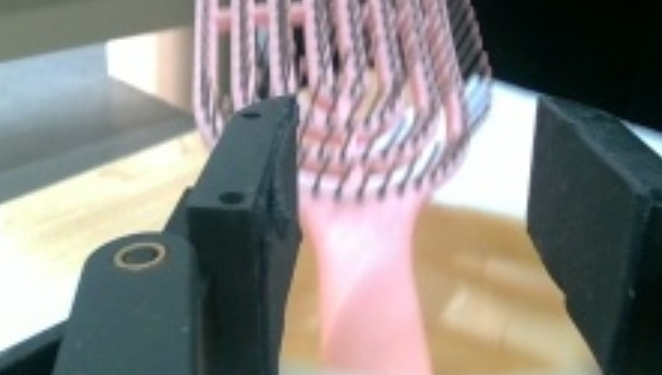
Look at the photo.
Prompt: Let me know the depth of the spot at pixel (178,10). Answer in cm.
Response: 161.3

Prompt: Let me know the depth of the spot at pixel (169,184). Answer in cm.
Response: 37.3

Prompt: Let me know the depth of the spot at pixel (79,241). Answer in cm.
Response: 32.2

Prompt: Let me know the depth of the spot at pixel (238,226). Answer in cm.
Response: 7.7

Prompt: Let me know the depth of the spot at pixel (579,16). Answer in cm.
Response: 66.1

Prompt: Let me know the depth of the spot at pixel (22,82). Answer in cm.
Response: 208.3

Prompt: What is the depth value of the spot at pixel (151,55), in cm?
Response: 199.4

